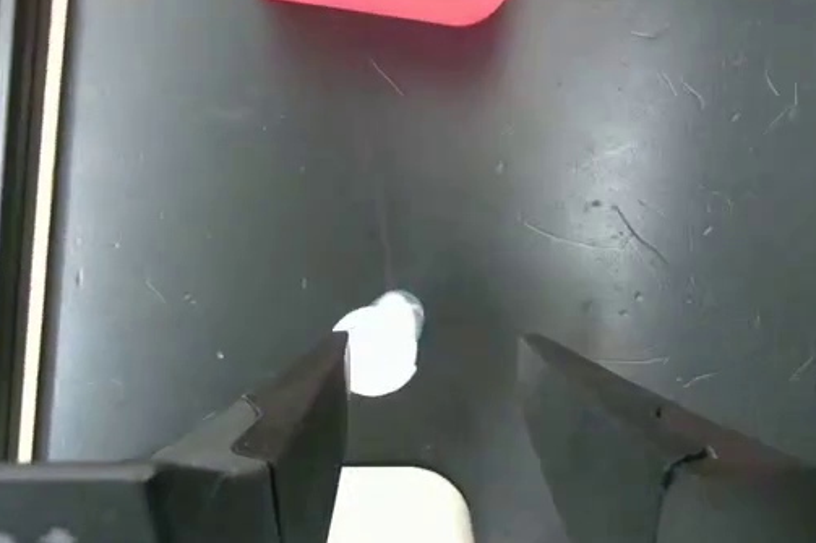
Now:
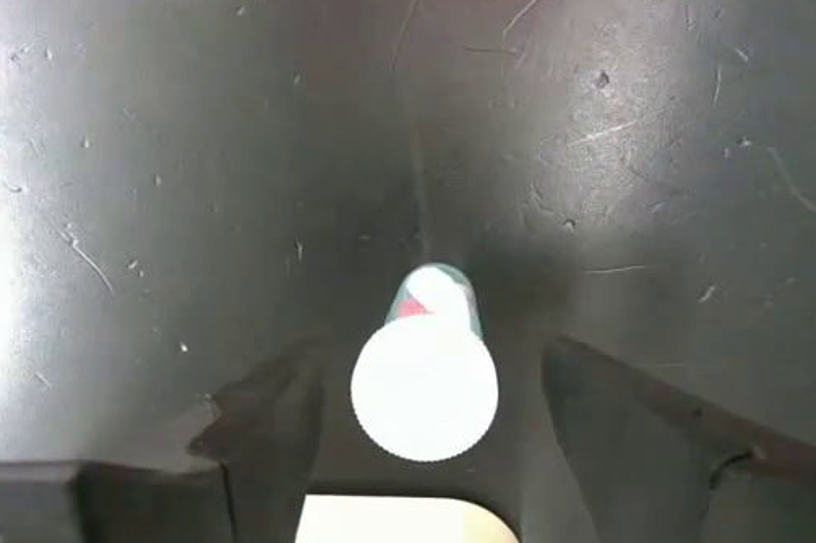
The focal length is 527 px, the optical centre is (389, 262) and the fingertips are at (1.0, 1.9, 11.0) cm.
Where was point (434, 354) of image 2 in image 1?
[385, 354]
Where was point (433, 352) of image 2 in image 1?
[384, 353]
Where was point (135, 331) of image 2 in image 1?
[186, 344]
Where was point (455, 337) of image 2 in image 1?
[400, 342]
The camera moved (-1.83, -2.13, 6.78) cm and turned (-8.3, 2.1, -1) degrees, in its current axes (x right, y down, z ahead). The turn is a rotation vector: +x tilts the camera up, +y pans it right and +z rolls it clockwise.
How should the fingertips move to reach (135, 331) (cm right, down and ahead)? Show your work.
Match in image 1: (186, 344)
Lens distortion: small
Corrected for the turn = (186, 344) rotated by (8.3, -2.1, 1) degrees = (165, 264)
Parallax in y = 264 - 331 = -67 px
Pixels from centre = 264 - 262 = 2 px
Depth = (focal length * move down - pixels from centre * move ahead) / parallax = (527 * (-2.13) - 2 * 6.78) / (-67) = (-1122.51 - 13.56) / (-67) = -1136.07 / (-67) = 17.0 cm
Right of the camera = (x - centre x) * depth / focal length = (135 - 389) * 17.0 / 527 = -8.2 cm
Down from the camera = (y - centre y) * depth / focal length = (331 - 262) * 17.0 / 527 = 2.2 cm
Offset = (right, down, depth) - fingertips = (-8.2, 2.2, 17.0) - (1.0, 1.9, 11.0) = (-9.2, 0.3, 6.0) cm
Between the fingers? no
